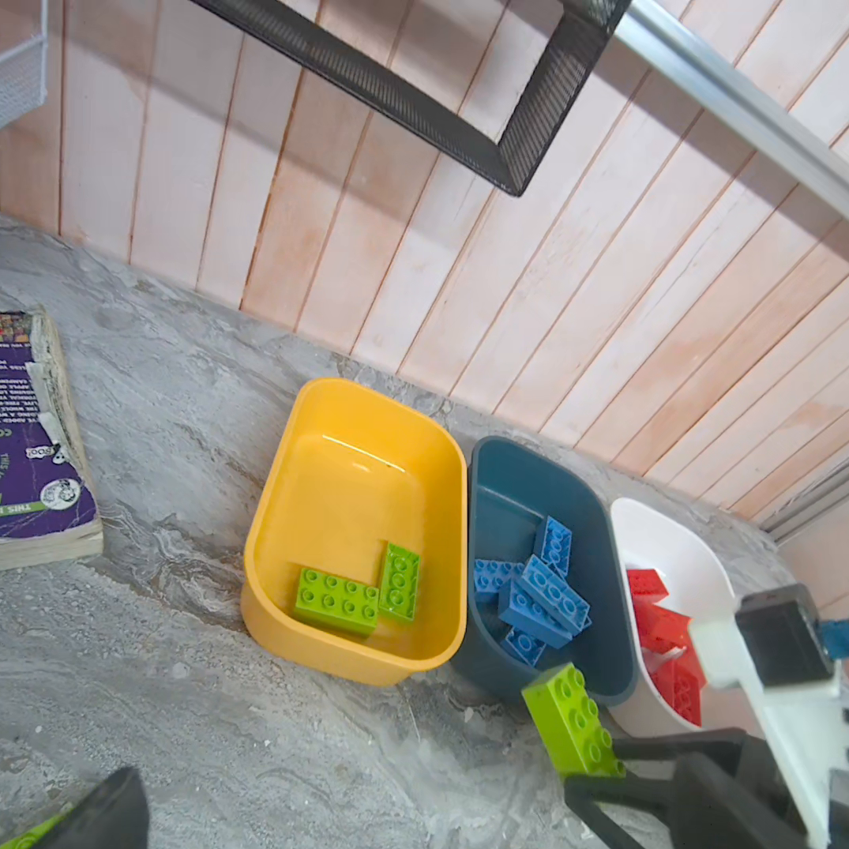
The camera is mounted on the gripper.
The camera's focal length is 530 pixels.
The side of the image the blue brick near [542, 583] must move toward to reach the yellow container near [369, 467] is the left.
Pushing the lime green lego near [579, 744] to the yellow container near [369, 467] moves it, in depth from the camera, farther
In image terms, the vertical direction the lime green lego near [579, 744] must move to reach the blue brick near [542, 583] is up.
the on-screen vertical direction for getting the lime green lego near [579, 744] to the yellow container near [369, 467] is up
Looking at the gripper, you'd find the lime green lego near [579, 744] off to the right in this shot.
